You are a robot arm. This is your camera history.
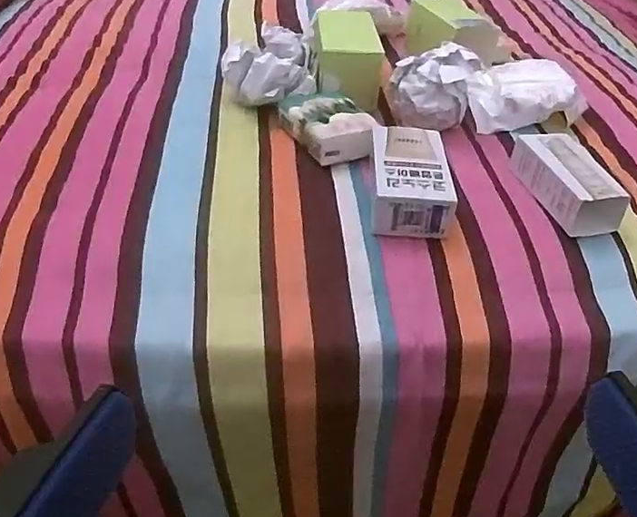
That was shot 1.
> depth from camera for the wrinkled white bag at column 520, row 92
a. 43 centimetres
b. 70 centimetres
a. 43 centimetres
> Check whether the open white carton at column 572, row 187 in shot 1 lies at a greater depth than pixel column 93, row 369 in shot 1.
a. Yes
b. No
a. Yes
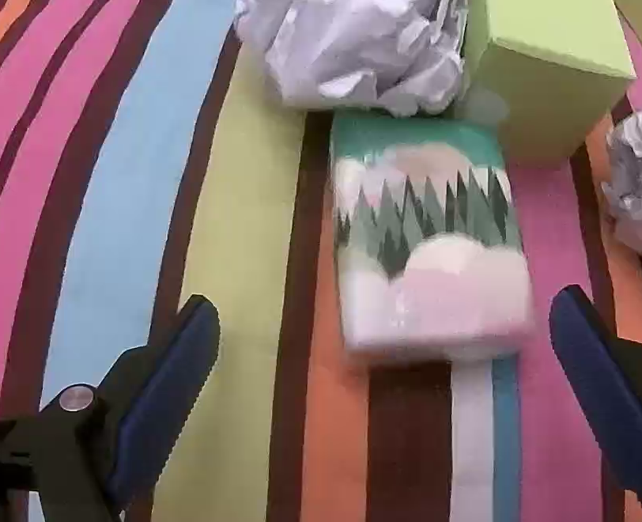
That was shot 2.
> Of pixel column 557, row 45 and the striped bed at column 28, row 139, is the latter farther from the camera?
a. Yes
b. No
a. Yes
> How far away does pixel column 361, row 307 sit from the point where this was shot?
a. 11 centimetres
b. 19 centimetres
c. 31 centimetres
a. 11 centimetres
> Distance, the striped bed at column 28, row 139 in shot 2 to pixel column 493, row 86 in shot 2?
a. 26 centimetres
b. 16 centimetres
b. 16 centimetres
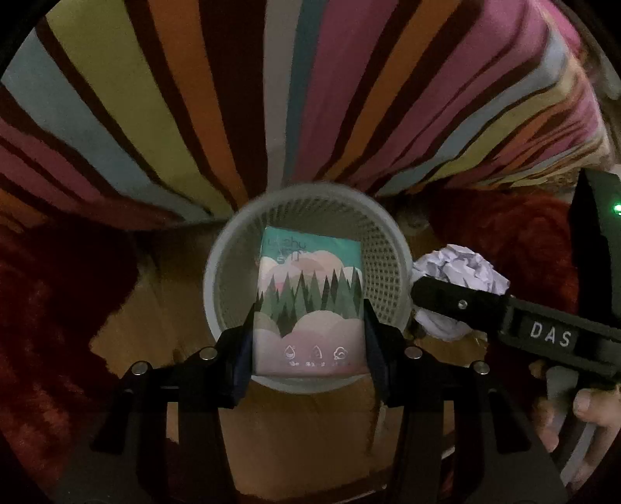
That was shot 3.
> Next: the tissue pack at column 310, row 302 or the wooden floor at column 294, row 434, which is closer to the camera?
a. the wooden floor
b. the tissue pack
b. the tissue pack
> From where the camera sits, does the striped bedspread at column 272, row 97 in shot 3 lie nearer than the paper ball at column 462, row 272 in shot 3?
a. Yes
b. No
a. Yes
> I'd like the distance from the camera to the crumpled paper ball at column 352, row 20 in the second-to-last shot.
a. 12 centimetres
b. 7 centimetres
a. 12 centimetres
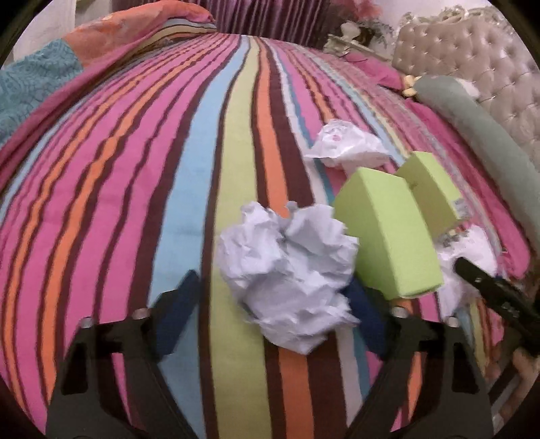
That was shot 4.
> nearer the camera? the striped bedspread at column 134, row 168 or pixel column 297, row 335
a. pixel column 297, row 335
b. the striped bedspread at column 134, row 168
a. pixel column 297, row 335
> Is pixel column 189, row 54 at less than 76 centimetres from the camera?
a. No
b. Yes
b. Yes
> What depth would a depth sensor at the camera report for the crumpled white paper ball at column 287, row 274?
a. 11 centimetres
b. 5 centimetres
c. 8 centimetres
c. 8 centimetres
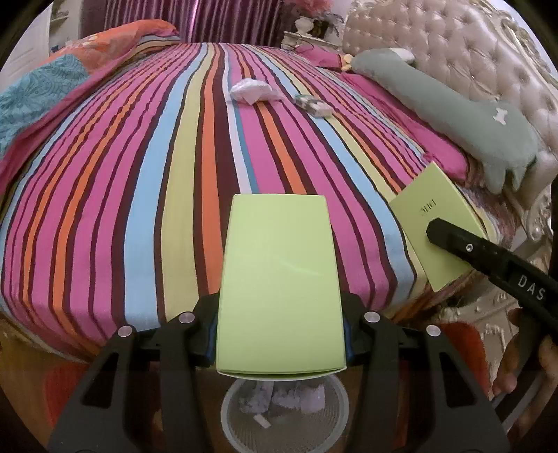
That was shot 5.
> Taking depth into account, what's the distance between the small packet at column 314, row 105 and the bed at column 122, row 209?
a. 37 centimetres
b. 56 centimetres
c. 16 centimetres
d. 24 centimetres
a. 37 centimetres
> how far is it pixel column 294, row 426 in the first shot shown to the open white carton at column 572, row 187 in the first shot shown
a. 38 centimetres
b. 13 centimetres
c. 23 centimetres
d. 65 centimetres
c. 23 centimetres
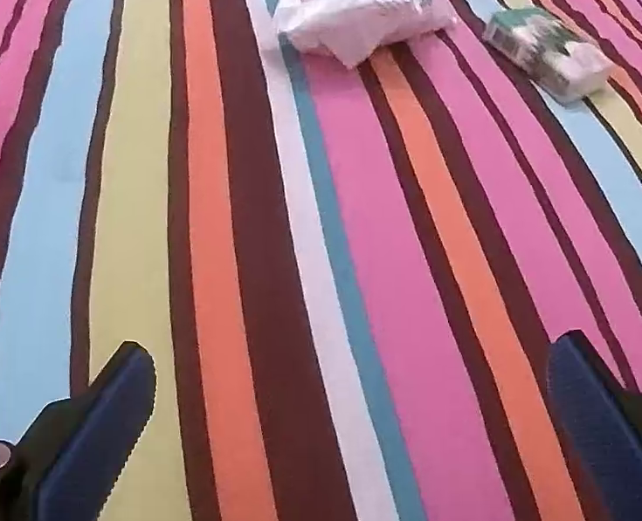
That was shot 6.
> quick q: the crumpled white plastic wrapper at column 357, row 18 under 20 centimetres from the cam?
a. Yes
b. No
b. No
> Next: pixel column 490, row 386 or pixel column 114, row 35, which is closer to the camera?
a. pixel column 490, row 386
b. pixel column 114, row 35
a. pixel column 490, row 386
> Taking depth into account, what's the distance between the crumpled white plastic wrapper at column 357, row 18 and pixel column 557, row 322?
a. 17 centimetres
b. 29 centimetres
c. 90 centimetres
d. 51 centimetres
a. 17 centimetres
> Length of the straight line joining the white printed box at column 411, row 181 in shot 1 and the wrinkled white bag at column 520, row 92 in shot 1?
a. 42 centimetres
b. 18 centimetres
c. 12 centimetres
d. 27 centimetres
b. 18 centimetres
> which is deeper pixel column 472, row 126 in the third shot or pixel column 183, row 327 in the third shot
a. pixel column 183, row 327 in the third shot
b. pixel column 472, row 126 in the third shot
a. pixel column 183, row 327 in the third shot
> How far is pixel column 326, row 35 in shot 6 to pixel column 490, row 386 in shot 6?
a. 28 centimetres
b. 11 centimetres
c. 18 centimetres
c. 18 centimetres
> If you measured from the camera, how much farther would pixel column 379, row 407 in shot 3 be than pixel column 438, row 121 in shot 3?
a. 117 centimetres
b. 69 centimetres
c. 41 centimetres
c. 41 centimetres
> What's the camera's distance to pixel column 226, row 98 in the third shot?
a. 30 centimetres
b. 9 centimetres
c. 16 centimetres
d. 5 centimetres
b. 9 centimetres
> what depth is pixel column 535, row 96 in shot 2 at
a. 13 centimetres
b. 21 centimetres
a. 13 centimetres
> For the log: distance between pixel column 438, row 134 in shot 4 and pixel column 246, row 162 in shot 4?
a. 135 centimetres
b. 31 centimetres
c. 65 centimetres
c. 65 centimetres
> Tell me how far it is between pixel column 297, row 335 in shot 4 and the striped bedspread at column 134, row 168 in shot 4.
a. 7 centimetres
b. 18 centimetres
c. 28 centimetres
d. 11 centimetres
b. 18 centimetres
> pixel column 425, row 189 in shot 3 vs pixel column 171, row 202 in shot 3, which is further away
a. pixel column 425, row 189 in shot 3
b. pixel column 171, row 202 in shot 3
a. pixel column 425, row 189 in shot 3
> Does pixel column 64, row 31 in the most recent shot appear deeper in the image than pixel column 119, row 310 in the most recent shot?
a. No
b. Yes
b. Yes
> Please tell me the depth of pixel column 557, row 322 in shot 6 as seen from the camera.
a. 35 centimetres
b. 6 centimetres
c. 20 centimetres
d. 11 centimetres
c. 20 centimetres
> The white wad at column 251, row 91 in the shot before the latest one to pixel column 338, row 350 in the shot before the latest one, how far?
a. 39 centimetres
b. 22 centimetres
a. 39 centimetres
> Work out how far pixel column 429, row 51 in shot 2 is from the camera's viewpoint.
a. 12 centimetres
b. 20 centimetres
a. 12 centimetres
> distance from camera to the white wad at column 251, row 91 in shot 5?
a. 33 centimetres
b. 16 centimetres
a. 33 centimetres
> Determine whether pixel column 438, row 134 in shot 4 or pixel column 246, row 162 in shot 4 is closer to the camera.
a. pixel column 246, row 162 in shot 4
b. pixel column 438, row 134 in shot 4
a. pixel column 246, row 162 in shot 4
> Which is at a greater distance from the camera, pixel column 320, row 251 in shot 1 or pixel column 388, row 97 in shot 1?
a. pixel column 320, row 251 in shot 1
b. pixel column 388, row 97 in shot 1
b. pixel column 388, row 97 in shot 1
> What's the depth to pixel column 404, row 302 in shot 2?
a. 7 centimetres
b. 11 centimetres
b. 11 centimetres
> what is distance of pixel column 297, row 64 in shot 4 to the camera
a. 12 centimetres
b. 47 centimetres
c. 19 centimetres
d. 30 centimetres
b. 47 centimetres
